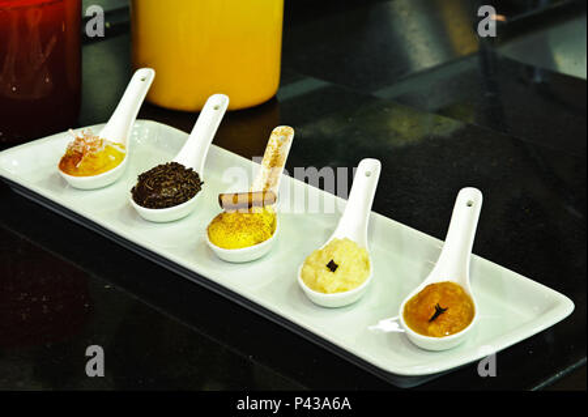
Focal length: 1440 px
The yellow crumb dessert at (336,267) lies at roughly 88.0cm from the camera.
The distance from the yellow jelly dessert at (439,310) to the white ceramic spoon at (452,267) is 5.5cm.
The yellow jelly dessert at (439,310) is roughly 4.1cm across.
